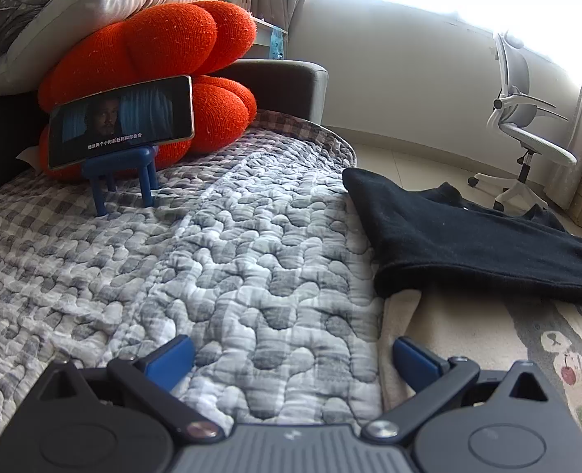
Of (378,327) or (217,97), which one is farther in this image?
(217,97)

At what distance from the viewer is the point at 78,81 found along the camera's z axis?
275 mm

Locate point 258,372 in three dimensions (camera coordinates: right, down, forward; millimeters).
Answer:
(-15, 61, 129)

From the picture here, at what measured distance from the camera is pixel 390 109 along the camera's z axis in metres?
1.871

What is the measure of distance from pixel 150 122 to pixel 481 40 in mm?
2208

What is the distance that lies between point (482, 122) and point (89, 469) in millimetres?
2343

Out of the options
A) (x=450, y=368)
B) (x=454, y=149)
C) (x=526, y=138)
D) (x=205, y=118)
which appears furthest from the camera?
(x=454, y=149)

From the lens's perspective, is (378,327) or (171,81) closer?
(378,327)

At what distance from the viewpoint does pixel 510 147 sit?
5.727 feet

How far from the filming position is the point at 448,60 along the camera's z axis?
1.593m

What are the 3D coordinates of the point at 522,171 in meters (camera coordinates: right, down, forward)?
(1.327, -0.419, 1.374)

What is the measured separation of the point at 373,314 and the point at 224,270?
0.309 feet

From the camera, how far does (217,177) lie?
0.341 metres

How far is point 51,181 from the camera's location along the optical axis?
1.031ft

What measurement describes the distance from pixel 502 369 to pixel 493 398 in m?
0.098

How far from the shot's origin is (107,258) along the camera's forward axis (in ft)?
0.692

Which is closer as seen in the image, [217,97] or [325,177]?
[325,177]

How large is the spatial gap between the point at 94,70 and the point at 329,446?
0.411m

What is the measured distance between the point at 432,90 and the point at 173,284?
211.2 centimetres

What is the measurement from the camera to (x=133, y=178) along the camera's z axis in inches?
13.13

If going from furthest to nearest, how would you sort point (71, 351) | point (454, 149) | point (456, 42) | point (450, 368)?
1. point (454, 149)
2. point (456, 42)
3. point (71, 351)
4. point (450, 368)

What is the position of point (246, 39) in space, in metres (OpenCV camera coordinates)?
(-0.065, -0.294, 0.382)

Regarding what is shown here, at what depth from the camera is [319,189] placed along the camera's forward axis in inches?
11.37
